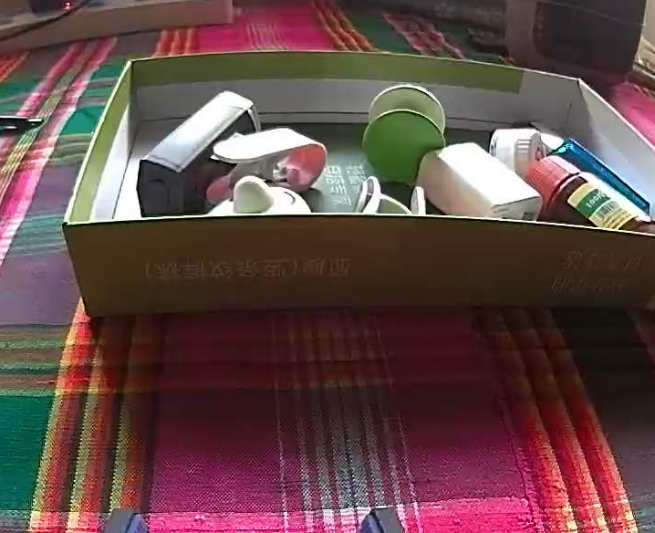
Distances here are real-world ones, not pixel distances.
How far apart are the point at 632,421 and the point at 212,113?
0.19 m

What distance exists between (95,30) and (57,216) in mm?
284

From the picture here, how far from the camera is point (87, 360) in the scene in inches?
5.93

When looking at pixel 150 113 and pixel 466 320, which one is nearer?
pixel 466 320

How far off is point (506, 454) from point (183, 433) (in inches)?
3.41

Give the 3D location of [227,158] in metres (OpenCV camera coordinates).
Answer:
(-0.034, -0.038, 0.192)

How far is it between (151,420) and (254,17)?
41.0 cm

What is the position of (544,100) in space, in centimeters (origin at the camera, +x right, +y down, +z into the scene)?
(12.3, -9.7, 29.3)

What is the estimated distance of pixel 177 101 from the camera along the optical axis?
0.874ft

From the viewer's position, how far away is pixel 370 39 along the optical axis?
16.55 inches

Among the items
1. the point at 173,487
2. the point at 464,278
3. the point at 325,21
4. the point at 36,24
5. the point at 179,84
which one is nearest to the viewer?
the point at 173,487

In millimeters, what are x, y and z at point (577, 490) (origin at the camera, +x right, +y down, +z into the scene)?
(70, 56, 133)

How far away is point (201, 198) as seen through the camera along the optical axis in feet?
0.64

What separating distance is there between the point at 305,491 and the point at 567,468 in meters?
0.07

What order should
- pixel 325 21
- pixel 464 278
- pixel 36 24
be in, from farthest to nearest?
pixel 325 21, pixel 36 24, pixel 464 278

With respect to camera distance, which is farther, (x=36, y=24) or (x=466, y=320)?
(x=36, y=24)

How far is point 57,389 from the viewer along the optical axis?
14.2 centimetres

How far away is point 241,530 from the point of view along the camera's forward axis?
0.12m

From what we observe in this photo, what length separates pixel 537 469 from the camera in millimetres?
137

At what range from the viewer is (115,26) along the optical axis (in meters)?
0.41

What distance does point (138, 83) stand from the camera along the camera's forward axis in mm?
257

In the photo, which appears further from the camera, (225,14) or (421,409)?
(225,14)

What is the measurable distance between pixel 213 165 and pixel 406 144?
0.08 metres
